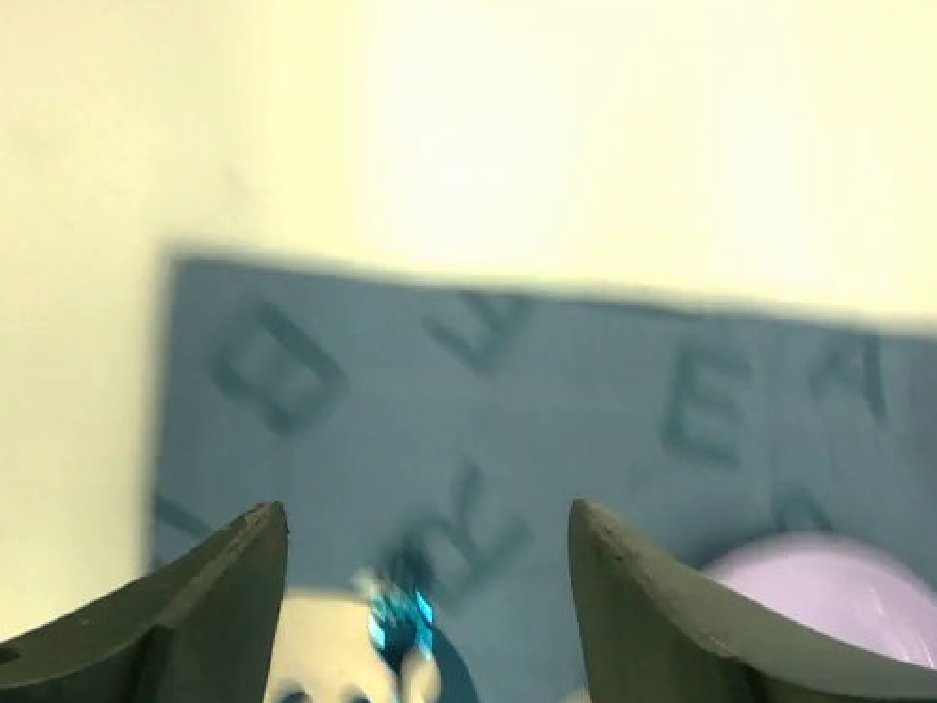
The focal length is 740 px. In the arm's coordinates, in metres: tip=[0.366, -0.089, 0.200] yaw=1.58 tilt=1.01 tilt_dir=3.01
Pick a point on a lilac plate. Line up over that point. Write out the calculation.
Lilac plate: at (839, 587)
Going straight down, the gripper lands at: (338, 520)
Error right in the picture ~ 0.243 m
Error up in the picture ~ -0.032 m
Picture right, in the arm's axes = (cos(yaw), sin(yaw)) = (cos(1.58), sin(1.58)) = (-0.009, 1.000)
Picture up, in the arm's axes = (-sin(yaw), cos(yaw)) = (-1.000, -0.009)
Move = error right * picture right + error up * picture up = 0.243 * (-0.009, 1.000) + (-0.032) * (-1.000, -0.009) = (0.030, 0.243) m
Goal = tip + move = (0.366, -0.089) + (0.030, 0.243) = (0.396, 0.154) m
Distance to move = sqrt(0.030**2 + 0.243**2) = 0.245 m
Lined up to begin with (within 0.02 m)? 0.245 >= 0.02, so no
